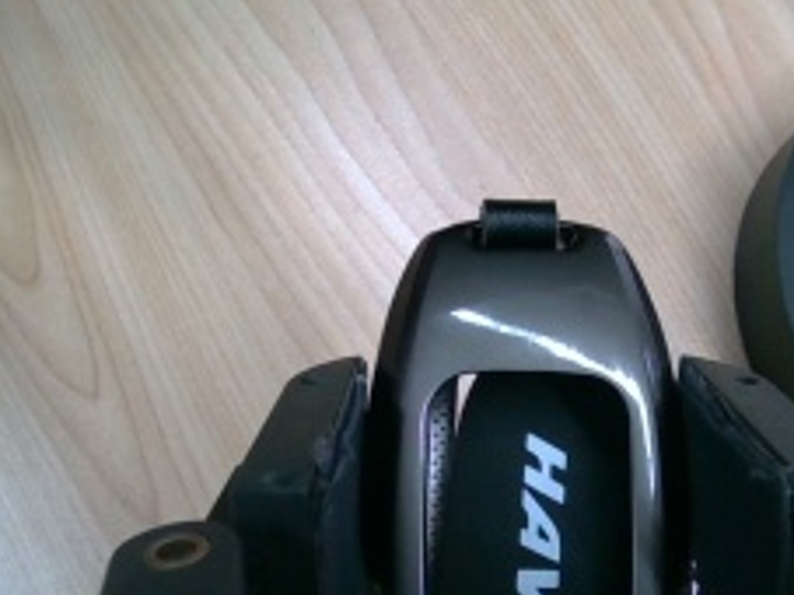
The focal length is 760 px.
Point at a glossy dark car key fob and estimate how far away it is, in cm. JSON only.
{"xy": [526, 593], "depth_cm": 8.5}
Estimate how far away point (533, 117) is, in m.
0.241
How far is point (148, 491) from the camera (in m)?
0.210
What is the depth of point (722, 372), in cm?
9.4
